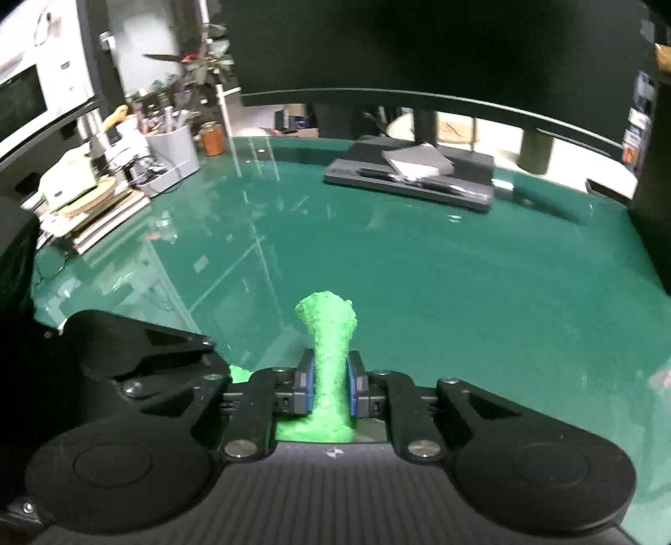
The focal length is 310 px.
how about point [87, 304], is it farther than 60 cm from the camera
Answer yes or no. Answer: No
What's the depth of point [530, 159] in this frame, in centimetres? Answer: Roughly 50.2 cm from the viewpoint.
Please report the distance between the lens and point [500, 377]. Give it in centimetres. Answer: 18.9 cm, roughly.
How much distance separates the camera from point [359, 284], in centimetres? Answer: Somewhere near 26.8 cm.
